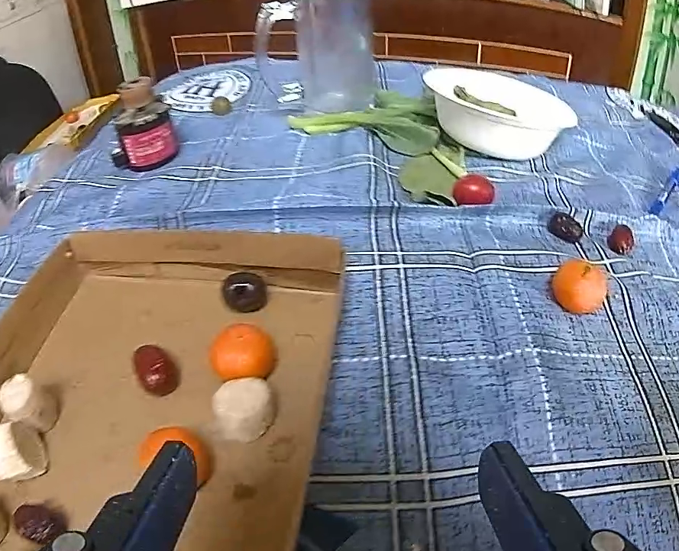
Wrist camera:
pixel [27, 46] z distance from camera: 1.143 m
pixel [234, 1] depth (from camera): 0.945 m
pixel [21, 170] depth: 0.836 m
distance between pixel [234, 1] and pixel [385, 536]: 1.108 m
nearer the camera, pixel [385, 536] or pixel [494, 335]: pixel [385, 536]
